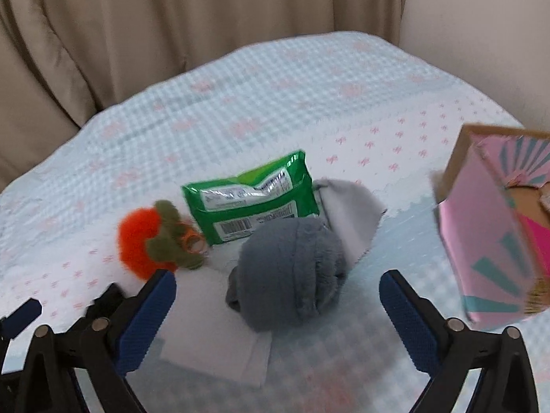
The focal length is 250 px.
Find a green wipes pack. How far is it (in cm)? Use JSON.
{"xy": [227, 208], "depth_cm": 21.0}
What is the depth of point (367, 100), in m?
0.37
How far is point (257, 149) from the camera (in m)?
0.33
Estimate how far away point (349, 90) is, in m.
0.39
